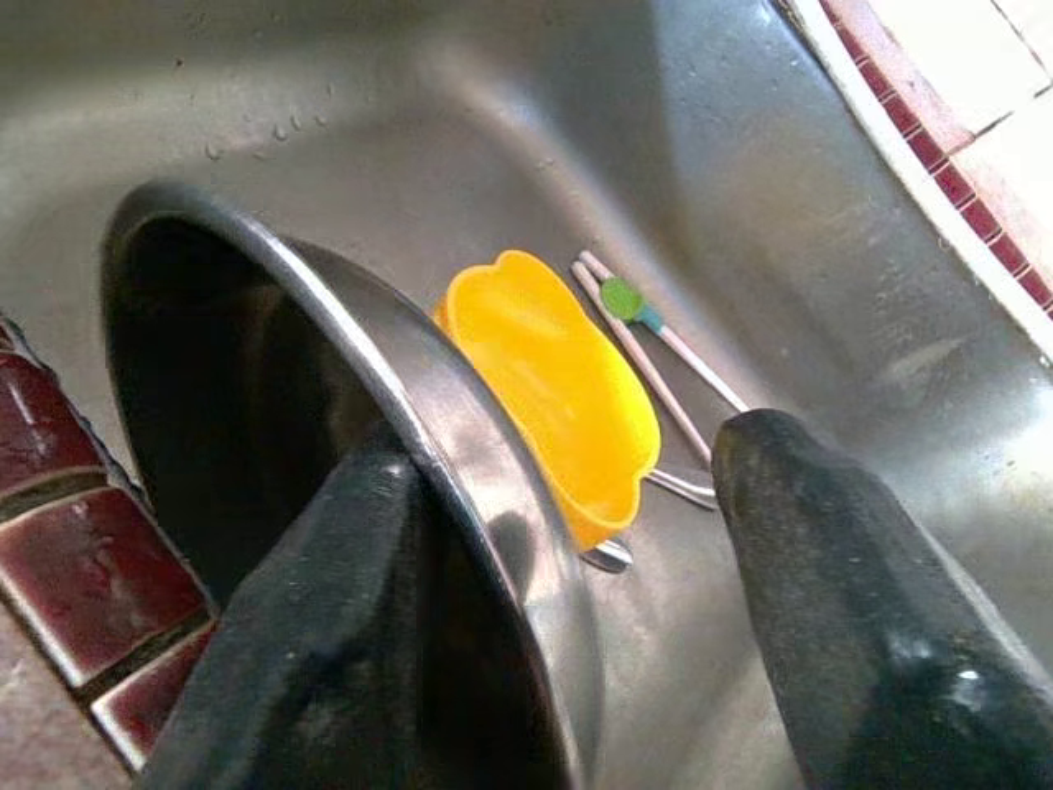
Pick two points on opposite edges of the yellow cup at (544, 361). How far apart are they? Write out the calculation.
Physical size: about 11.6 cm
Endpoints: (485, 266), (637, 510)
Size in pixels = sqrt((637 - 485)^2 + (510 - 266)^2) = 287 px
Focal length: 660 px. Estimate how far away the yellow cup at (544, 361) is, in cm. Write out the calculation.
Depth = focal length * physical size / size in pixels = 660 * 11.6 / 287 = 26.7 cm
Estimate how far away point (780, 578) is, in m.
0.07
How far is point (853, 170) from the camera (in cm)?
28.8
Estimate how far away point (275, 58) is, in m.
0.28
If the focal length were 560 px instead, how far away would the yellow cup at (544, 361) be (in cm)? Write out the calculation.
Depth = focal length * physical size / size in pixels = 560 * 11.6 / 287 = 22.6 cm
